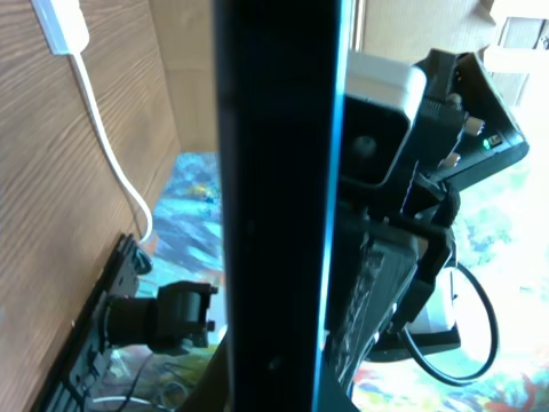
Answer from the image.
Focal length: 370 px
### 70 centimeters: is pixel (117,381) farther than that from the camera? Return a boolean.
False

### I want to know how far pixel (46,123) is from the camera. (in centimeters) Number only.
42.2

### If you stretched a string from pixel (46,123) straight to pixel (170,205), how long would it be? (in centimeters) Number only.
66.2

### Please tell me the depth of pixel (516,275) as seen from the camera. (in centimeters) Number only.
125.9

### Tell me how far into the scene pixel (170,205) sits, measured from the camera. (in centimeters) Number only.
107.7

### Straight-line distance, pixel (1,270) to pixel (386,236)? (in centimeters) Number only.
36.6

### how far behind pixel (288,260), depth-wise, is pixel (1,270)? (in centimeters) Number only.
29.8

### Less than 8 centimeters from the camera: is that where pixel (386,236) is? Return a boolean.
False

